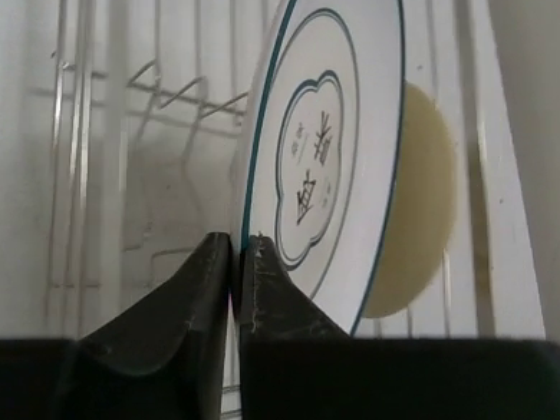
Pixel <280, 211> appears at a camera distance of 19.2 cm.
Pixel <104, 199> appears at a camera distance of 31.3 cm.
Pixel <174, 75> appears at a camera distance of 35.8 cm.
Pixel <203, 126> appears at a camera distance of 37.3 cm.
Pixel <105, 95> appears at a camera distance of 31.9 cm.
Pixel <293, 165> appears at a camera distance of 19.3 cm.
